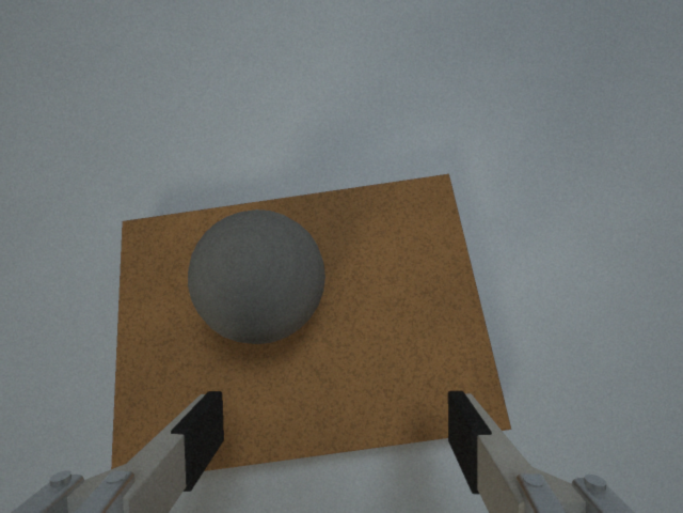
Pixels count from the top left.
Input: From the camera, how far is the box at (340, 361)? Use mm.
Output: It's 204 mm away.
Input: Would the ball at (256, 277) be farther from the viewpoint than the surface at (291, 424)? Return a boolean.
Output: false
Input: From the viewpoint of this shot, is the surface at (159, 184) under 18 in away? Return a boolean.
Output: true
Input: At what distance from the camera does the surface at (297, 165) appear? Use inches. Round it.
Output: I'd say 11 in.
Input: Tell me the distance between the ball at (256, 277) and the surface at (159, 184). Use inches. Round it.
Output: ~6 in
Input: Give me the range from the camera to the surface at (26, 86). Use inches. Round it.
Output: Somewhere near 12 in.
